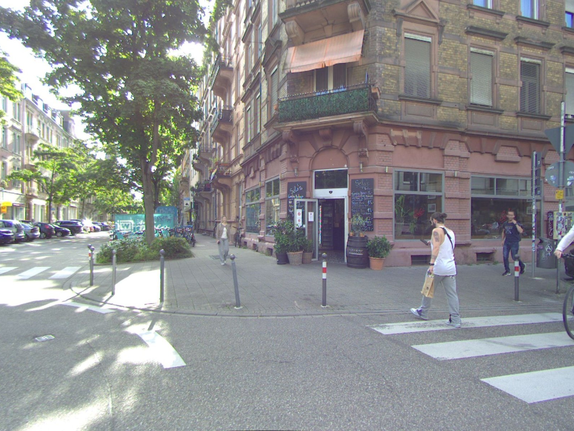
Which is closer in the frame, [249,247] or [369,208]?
[369,208]

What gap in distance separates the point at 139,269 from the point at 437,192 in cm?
1016

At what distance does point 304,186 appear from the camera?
12361 mm

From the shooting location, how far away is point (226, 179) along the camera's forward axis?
76.2 ft

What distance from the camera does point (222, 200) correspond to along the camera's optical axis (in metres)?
26.5

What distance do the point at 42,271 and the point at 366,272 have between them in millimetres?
10122

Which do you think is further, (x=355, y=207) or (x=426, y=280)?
(x=355, y=207)

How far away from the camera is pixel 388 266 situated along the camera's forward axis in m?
11.1

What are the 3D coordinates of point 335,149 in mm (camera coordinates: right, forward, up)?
(1651, 12075, 2143)

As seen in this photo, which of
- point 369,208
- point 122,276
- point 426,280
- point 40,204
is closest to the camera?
point 426,280

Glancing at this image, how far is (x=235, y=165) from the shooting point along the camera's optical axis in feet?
71.0

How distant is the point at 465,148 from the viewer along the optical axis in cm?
1290

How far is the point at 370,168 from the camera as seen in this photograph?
37.4 ft

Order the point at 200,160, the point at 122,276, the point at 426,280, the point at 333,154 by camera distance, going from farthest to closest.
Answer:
1. the point at 200,160
2. the point at 333,154
3. the point at 122,276
4. the point at 426,280

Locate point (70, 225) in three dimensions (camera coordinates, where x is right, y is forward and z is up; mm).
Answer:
(-24699, 38967, -1129)

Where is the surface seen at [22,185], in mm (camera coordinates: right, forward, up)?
(-30943, 39729, 3358)

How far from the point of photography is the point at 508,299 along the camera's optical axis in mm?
7569

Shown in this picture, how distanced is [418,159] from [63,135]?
203ft

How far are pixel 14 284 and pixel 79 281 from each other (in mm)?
1410

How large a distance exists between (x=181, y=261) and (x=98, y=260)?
3.70m

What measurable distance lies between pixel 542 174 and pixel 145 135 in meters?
13.8

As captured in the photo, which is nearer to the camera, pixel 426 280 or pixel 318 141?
pixel 426 280

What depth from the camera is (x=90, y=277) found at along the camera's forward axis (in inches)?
376
